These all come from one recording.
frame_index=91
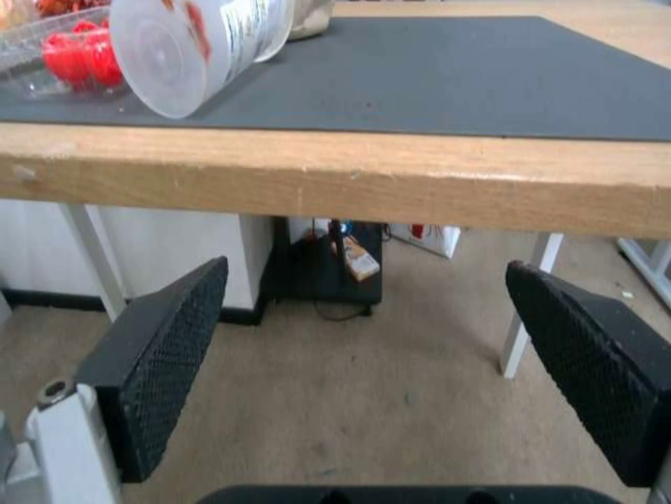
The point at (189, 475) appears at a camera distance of 80.8 centimetres.
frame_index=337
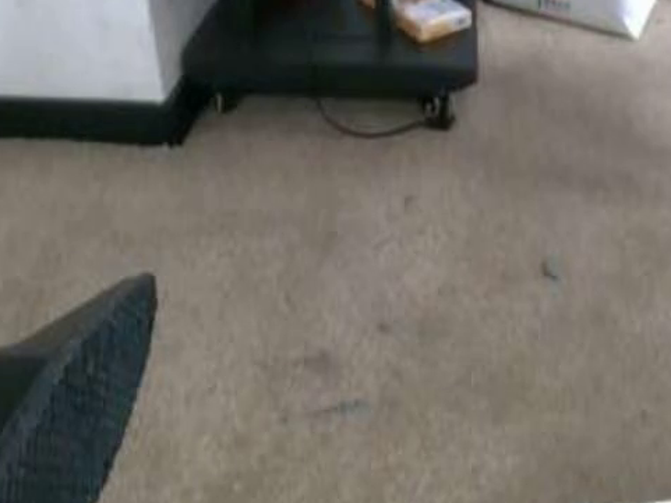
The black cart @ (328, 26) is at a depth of 100.7 centimetres.
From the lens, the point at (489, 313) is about 68.9 centimetres away.
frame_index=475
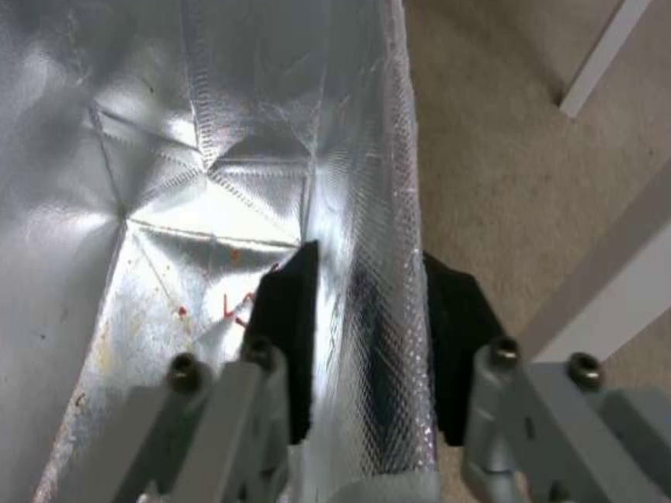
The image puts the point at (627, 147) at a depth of 64.8 centimetres.
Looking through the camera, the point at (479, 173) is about 53.7 centimetres away.
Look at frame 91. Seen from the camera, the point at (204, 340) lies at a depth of 9.5 centimetres.
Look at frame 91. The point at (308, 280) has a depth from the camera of 116.2 centimetres.
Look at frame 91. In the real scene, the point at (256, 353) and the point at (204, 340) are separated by 100.3 centimetres, point to point.
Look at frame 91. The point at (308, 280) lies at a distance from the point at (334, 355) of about 22.1 centimetres.
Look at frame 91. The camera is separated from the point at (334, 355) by 104.4 centimetres.
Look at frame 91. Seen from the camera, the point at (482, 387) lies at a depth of 96.0 centimetres.
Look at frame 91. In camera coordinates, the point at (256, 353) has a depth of 105.2 centimetres.
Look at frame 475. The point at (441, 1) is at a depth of 76.6 centimetres.
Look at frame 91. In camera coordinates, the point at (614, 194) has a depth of 14.3 centimetres.
